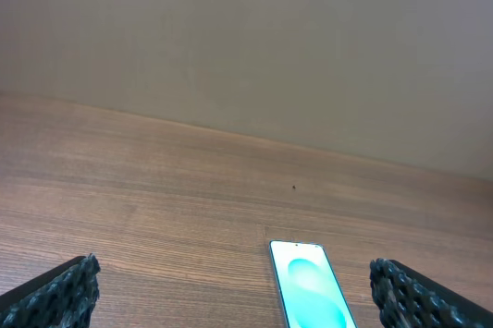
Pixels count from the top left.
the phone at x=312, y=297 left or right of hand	Right.
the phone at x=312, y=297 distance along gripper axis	139 mm.
